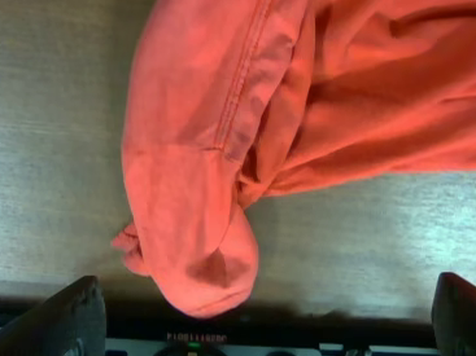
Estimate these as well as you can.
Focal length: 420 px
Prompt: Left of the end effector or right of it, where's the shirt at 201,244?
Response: Left

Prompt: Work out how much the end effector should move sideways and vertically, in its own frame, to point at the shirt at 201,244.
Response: Left 4.5 cm and down 9.9 cm

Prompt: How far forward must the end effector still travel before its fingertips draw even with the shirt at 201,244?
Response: Around 14.2 cm

